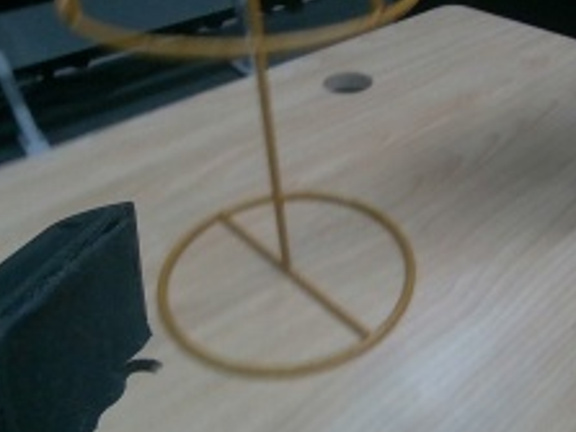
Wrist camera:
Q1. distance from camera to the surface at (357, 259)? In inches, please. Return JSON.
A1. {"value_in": 14}

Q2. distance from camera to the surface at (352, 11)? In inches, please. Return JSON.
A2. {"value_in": 98}

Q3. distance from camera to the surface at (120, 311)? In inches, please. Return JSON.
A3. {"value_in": 3}

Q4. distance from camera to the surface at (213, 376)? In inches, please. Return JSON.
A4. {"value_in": 12}

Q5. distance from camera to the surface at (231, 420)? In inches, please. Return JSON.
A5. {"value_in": 11}

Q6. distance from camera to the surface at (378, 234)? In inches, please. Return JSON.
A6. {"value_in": 15}

